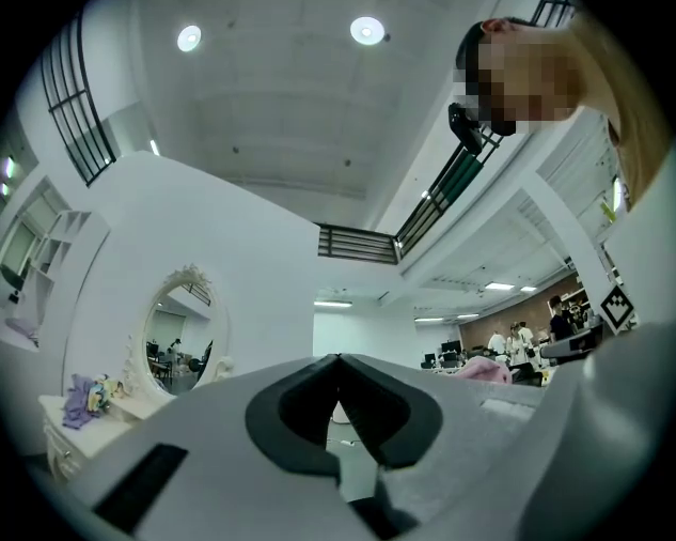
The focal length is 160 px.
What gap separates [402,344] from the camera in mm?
3764

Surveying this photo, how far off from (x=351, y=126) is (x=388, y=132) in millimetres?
1030

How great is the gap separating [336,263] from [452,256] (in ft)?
6.247

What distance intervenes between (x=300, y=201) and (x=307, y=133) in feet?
7.815

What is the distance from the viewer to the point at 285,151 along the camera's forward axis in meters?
4.019

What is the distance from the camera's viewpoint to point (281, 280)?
880mm

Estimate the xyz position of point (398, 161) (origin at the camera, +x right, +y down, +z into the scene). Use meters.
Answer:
(1.559, -2.803, 3.543)

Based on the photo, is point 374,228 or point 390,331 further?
point 374,228

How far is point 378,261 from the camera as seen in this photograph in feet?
10.473

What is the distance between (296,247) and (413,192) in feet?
18.769

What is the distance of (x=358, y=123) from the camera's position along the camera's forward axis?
3.385 metres

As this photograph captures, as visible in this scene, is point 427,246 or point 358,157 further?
point 358,157

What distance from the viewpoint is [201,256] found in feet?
2.642

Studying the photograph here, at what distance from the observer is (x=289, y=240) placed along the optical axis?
1.024 metres

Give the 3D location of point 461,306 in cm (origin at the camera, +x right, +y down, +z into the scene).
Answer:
(472.4, 136.8, 516.8)

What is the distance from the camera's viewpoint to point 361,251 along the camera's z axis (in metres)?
3.297

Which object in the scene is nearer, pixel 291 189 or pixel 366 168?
pixel 366 168
